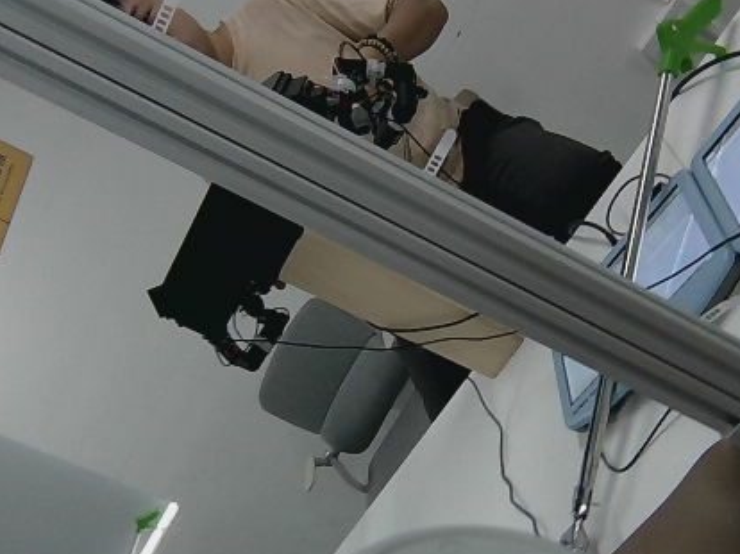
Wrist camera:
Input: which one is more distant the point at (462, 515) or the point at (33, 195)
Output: The point at (33, 195).
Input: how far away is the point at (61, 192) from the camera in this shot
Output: 2.63 meters.
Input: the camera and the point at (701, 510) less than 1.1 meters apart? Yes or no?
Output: Yes.
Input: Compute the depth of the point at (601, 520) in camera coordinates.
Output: 0.91 meters.
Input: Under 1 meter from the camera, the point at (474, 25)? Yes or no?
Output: No.
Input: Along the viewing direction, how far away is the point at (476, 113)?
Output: 1.65 meters.
